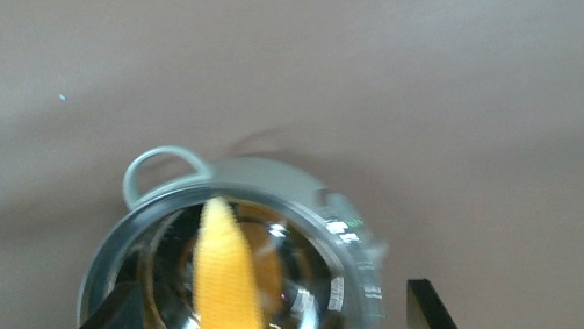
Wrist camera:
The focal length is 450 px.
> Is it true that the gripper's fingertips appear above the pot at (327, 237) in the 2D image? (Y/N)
N.
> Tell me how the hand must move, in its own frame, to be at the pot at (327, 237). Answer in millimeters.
Right: 28 mm, down: 48 mm and forward: 174 mm.
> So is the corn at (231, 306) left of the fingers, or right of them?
Left.
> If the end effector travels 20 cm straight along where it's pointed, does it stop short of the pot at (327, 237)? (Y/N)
N.
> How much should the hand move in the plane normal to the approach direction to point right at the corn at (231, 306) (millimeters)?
Left: 40 mm and down: 82 mm.
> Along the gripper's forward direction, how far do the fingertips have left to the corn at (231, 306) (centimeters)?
13.5 cm.
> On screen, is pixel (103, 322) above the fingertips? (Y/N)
N.
